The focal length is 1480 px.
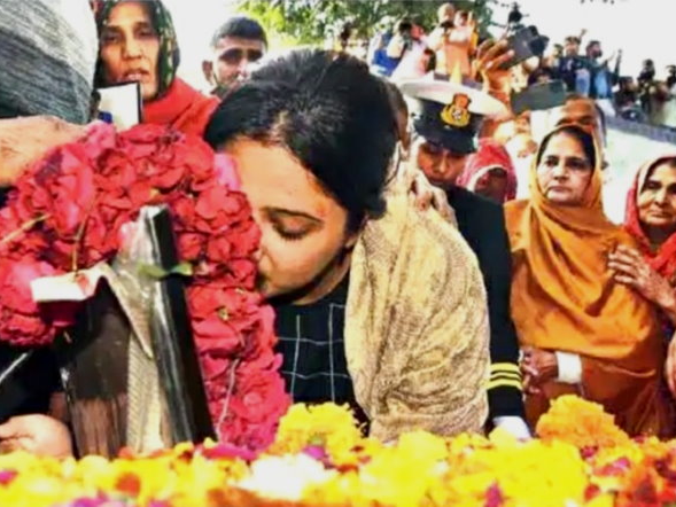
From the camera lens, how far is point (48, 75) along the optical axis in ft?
7.61

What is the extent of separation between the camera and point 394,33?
10258 millimetres

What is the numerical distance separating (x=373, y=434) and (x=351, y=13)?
1908 centimetres

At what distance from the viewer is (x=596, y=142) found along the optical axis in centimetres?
508

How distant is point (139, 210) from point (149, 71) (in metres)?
2.11

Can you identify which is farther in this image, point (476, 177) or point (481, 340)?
point (476, 177)

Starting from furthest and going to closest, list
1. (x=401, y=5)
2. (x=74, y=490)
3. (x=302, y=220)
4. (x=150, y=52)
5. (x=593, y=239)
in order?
(x=401, y=5)
(x=593, y=239)
(x=150, y=52)
(x=302, y=220)
(x=74, y=490)

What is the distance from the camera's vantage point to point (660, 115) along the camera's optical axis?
1444cm

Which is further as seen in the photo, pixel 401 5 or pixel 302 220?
pixel 401 5

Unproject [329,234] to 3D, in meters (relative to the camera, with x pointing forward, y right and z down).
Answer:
(2.35, -0.01, -0.03)

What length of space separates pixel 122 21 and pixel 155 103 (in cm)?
28

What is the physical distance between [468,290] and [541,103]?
4677 mm

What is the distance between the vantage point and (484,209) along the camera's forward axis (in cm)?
376

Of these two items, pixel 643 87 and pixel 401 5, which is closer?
pixel 643 87

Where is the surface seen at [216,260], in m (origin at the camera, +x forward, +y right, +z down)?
(1.87, -0.15, 0.01)

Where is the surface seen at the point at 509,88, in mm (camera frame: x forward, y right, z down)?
(7606, 878, -845)

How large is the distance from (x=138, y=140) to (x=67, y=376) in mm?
307

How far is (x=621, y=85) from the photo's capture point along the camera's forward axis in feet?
49.3

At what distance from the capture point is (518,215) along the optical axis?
498cm

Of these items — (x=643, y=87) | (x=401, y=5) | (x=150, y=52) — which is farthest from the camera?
(x=401, y=5)

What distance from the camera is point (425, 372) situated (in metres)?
2.59

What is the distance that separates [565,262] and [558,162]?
0.34m

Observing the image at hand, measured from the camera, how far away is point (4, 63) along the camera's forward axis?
224 cm
